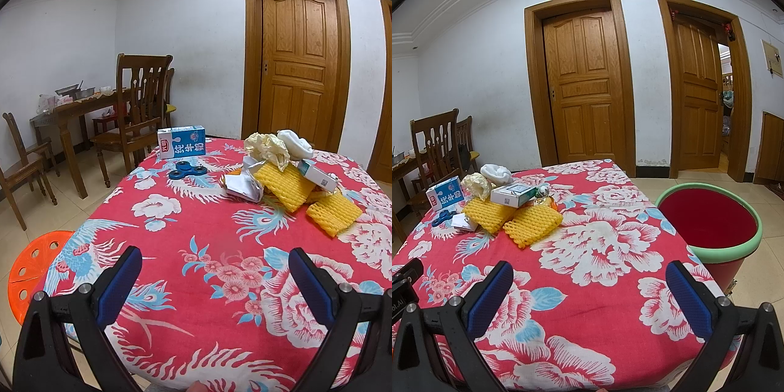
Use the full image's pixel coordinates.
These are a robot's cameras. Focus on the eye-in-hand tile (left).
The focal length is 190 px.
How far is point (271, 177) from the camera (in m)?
0.26
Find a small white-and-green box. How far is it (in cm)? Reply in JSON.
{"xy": [319, 175], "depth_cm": 22.6}
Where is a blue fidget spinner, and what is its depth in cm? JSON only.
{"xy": [188, 171], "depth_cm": 34.9}
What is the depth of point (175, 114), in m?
2.11
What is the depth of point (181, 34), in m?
1.52
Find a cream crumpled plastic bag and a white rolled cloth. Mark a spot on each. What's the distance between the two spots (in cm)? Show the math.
Cream crumpled plastic bag: pixel (267, 146), depth ~ 26.3 cm
White rolled cloth: pixel (294, 143), depth ~ 25.4 cm
Gap in the image plane ~ 4.1 cm
Depth gap = 26.3 - 25.4 = 0.9 cm
Total distance = sqrt(gap in the image plane**2 + depth gap**2) = sqrt(4.1**2 + 0.9**2) = 4.2 cm
